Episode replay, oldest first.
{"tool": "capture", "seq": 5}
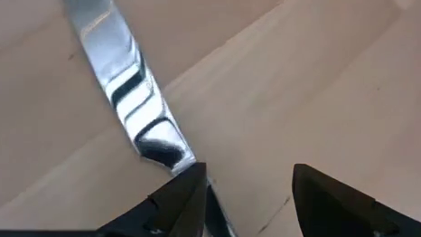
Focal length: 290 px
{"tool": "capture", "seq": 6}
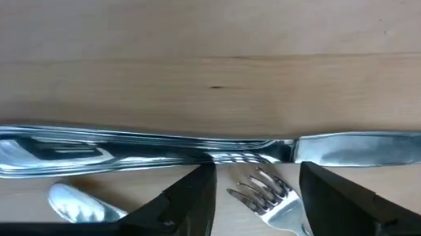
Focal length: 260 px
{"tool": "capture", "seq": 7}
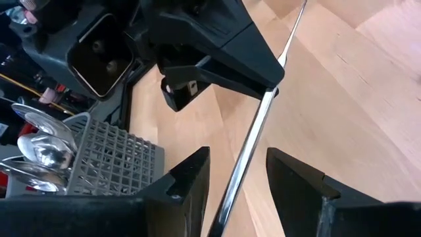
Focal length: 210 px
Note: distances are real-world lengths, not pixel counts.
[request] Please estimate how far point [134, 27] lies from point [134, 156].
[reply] roughly 0.213 m
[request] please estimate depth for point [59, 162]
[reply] roughly 0.235 m
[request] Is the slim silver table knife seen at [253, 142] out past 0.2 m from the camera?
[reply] no
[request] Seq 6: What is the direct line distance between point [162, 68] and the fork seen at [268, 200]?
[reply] roughly 0.076 m
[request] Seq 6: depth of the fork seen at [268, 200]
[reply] roughly 0.119 m
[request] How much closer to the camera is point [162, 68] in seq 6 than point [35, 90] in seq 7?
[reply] 1.772 m
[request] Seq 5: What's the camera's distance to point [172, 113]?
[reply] roughly 0.122 m
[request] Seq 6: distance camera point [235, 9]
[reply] roughly 0.085 m
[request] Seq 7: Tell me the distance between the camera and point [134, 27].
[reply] roughly 0.136 m
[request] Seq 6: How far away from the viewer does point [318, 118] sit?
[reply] roughly 0.107 m
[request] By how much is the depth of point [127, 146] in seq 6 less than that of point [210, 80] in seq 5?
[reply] 0.031 m
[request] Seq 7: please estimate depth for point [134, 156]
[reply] roughly 0.307 m
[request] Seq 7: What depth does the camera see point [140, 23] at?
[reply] roughly 0.137 m
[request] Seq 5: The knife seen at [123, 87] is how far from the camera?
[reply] roughly 0.118 m
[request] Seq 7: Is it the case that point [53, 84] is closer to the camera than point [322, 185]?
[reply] no
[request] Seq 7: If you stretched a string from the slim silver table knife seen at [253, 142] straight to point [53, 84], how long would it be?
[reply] roughly 2.369 m
